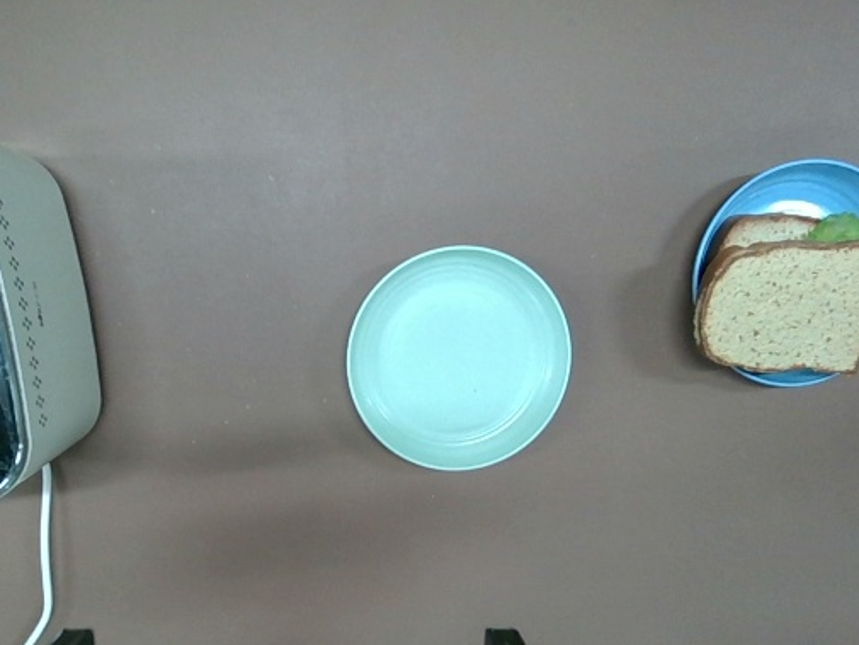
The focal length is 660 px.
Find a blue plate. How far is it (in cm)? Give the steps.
Position in the image: (458, 348)
Edges: (347, 358), (570, 358)
Span in the image = 570 − 347 = 223 px
Physical span ≈ 20.0 cm
Distance from the camera = focal length × physical span ÷ span in the image = 660 × 20.0 ÷ 223 = 59.2 cm
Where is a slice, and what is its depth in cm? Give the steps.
Position in the image: (783, 305)
Edges: (784, 242), (784, 370)
Span in the image = 370 − 242 = 128 px
Physical span ≈ 11.1 cm
Distance from the camera = focal length × physical span ÷ span in the image = 660 × 11.1 ÷ 128 = 57.2 cm
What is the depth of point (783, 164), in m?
0.59
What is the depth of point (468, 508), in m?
0.63
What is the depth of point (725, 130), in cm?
58.0
